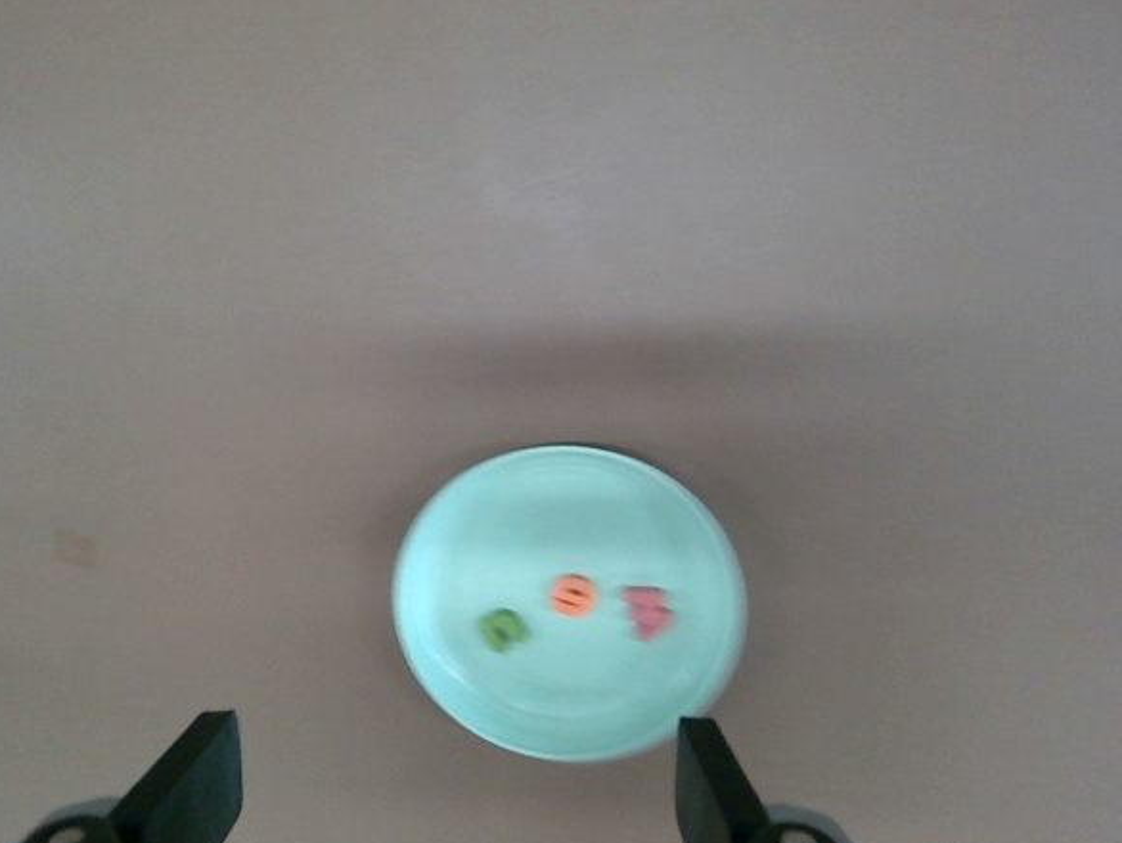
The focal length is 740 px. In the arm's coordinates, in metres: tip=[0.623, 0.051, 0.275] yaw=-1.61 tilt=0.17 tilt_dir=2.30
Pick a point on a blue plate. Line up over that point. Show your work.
Blue plate: pixel (571, 612)
Where the gripper would land: (545, 461)
Offset right in the image: about 0.015 m
Offset up in the image: about -0.093 m
Image right, in the arm's axes = (cos(yaw), sin(yaw)) = (cos(-1.61), sin(-1.61)) = (-0.039, -0.999)
Image up, in the arm's axes = (-sin(yaw), cos(yaw)) = (0.999, -0.039)
Move = offset right * image right + offset up * image up = 0.015 * (-0.039, -0.999) + (-0.093) * (0.999, -0.039) = (-0.093, -0.011) m
New position = tip + move = (0.623, 0.051) + (-0.093, -0.011) = (0.530, 0.040) m
Length of the move = sqrt((-0.093)^2 + (-0.011)^2) = 0.094 m
Lined up before moving (within 0.02 m)? 0.094 >= 0.02, so no
